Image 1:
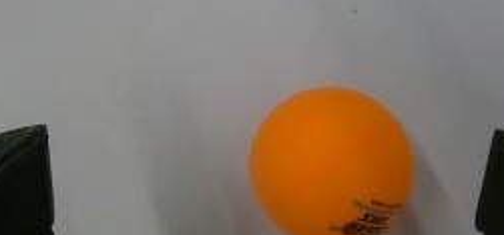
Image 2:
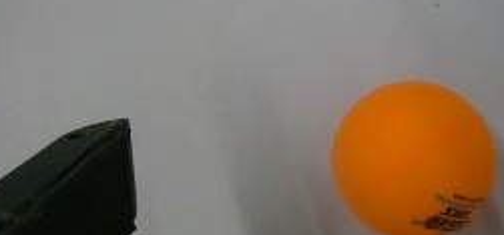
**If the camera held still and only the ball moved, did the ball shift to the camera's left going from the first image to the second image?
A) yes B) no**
B)

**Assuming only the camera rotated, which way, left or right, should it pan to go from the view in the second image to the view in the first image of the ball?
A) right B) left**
A)

